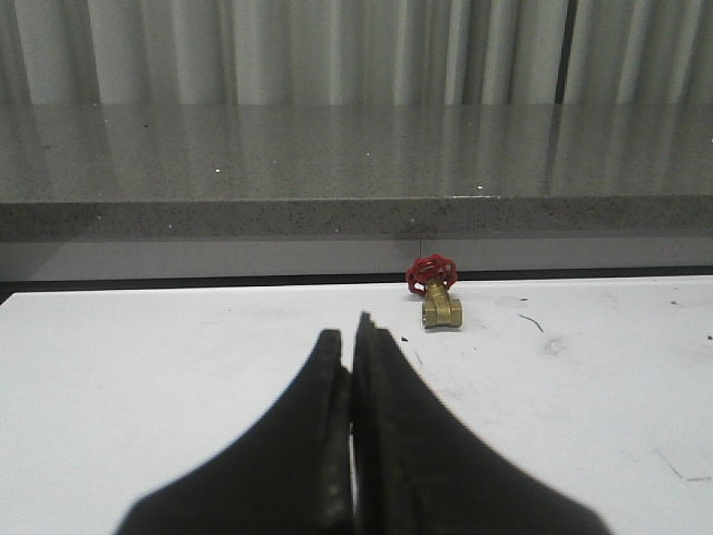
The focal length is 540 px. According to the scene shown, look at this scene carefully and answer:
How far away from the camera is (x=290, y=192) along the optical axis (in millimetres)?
574

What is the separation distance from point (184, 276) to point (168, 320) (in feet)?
0.27

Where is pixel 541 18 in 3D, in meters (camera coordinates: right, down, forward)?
(0.327, -0.397, 0.976)

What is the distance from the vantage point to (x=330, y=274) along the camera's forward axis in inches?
23.37

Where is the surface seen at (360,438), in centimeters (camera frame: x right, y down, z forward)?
(0.1, 3.5, 9.8)

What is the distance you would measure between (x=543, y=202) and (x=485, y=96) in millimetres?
530

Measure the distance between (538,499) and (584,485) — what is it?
32.2 cm

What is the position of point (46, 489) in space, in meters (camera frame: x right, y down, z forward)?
(-0.186, 0.147, 0.329)

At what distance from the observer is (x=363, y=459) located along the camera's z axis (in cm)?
9.2

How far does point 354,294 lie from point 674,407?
0.955 ft

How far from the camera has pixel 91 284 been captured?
58.1cm

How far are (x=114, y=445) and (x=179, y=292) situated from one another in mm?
217

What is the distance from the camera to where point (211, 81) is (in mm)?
1018

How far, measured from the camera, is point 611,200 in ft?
1.84

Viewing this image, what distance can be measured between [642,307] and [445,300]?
0.659 feet

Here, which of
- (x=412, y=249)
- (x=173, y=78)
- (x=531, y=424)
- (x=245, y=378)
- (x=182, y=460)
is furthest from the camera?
(x=173, y=78)

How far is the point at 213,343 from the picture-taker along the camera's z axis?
478 millimetres

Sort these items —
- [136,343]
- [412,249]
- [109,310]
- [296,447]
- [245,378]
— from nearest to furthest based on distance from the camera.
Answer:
[296,447], [245,378], [136,343], [109,310], [412,249]

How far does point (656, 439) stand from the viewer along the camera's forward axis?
0.37m

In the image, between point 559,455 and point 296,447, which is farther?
point 559,455

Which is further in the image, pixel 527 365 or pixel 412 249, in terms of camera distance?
pixel 412 249

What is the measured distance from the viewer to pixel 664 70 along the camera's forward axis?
100.8 centimetres

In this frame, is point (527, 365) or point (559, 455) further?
point (527, 365)
